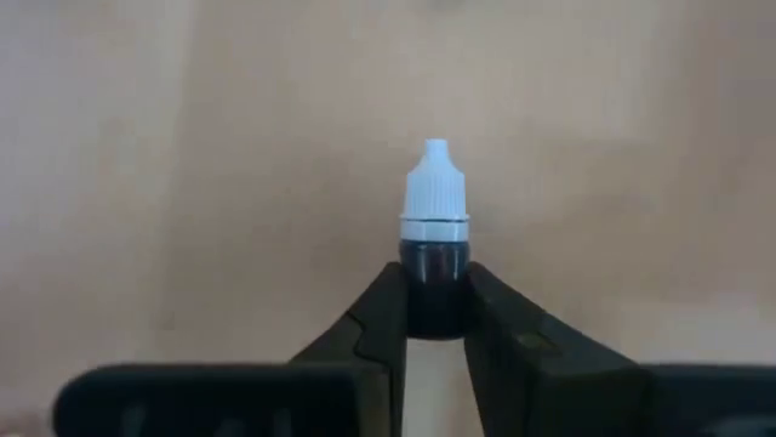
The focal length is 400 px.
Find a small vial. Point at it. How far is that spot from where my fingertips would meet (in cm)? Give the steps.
Where the fingertips would meet: at (426, 285), depth ≈ 10.9 cm
Small vial: at (434, 217), depth ≈ 9.6 cm
Ahead = object depth - fingertip depth = 9.6 - 10.9 = -1.3 cm
Right of the fingertips ≈ 0.1 cm
Down from the fingertips ≈ -1.8 cm
Distance = √(ahead² + right² + down²) = √((-1.3)² + 0.1² + (-1.8)²) = 2.2 cm
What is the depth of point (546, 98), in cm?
12.8
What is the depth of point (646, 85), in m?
0.132
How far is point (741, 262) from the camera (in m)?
0.140
